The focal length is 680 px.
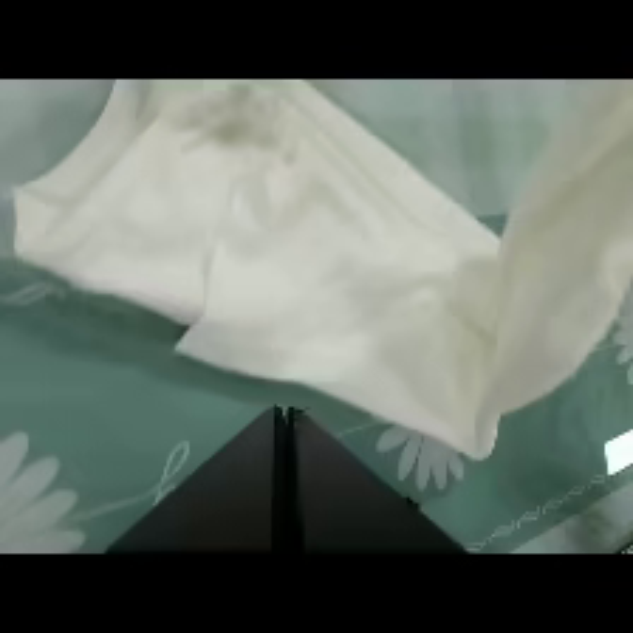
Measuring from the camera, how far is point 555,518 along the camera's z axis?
1.789 ft

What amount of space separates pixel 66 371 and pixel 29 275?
4.8 centimetres

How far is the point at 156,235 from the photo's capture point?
0.36 m

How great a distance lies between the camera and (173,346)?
35.7 cm

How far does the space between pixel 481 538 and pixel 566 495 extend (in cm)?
11.2

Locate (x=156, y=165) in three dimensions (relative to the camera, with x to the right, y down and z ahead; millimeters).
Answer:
(-73, -86, 358)

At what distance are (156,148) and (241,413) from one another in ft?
0.49

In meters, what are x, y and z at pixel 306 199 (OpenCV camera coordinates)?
(0.007, -0.079, 0.419)

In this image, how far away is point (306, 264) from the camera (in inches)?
16.31

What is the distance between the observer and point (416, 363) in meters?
0.46

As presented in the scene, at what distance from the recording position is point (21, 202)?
1.036 ft

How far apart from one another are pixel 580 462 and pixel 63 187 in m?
0.47

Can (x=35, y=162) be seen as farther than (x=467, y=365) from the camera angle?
No

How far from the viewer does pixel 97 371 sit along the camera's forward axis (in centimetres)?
33.1

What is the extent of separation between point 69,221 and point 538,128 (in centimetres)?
41.2

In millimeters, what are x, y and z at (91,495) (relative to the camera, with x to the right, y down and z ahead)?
(-97, 80, 323)

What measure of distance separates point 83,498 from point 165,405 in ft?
0.20

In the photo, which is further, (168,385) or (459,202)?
(459,202)

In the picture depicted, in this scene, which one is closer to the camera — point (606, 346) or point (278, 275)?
point (278, 275)

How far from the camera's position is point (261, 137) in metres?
0.40

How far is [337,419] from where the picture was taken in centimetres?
41.8
